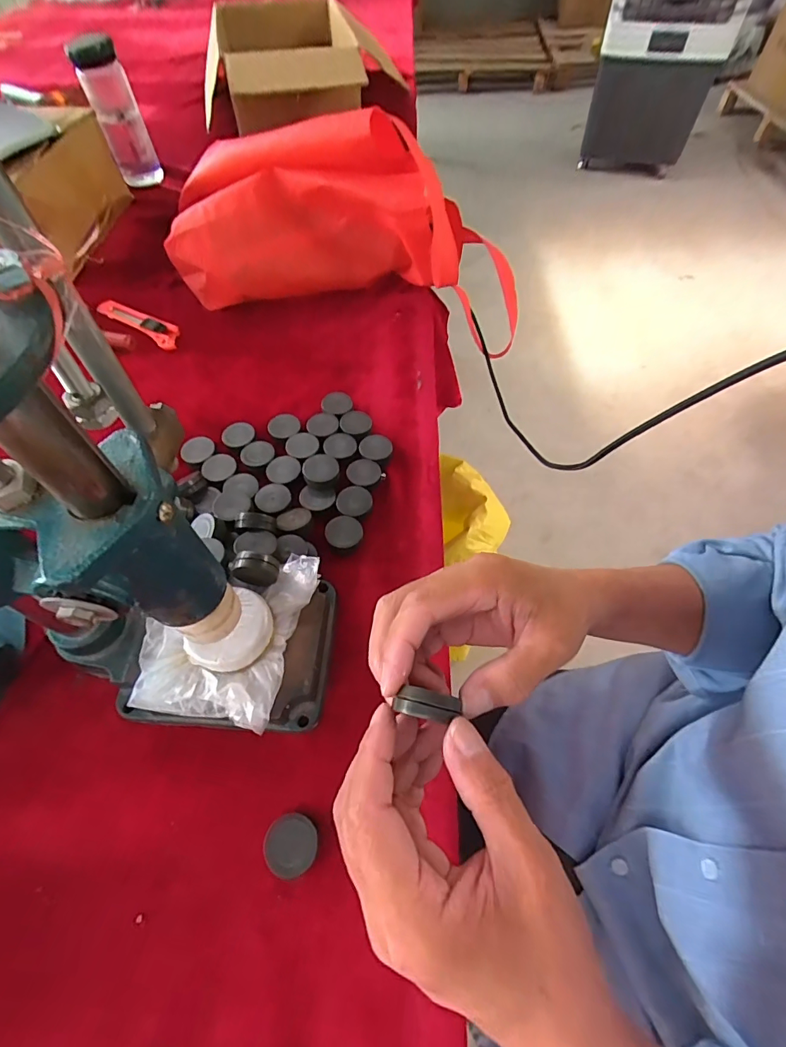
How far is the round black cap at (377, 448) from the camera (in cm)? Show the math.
Endpoints: (358, 448), (393, 448)
True size ≈ 3.5 cm
Size in pixels = 393 - 358 = 35 px
Focal length ≈ 450 px
Depth = focal length * true size / size in pixels = 450 * 3.5 / 35 = 45.0 cm
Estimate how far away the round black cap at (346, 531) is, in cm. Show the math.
Endpoints: (324, 533), (363, 533)
True size ≈ 3.5 cm
Size in pixels = 363 - 324 = 39 px
Depth = focal length * true size / size in pixels = 450 * 3.5 / 39 = 40.4 cm
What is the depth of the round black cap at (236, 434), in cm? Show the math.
Endpoints: (221, 435), (255, 435)
True size ≈ 3.5 cm
Size in pixels = 255 - 221 = 34 px
Depth = focal length * true size / size in pixels = 450 * 3.5 / 34 = 46.3 cm
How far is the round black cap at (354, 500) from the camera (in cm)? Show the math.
Endpoints: (335, 502), (373, 502)
True size ≈ 3.5 cm
Size in pixels = 373 - 335 = 38 px
Depth = focal length * true size / size in pixels = 450 * 3.5 / 38 = 41.4 cm
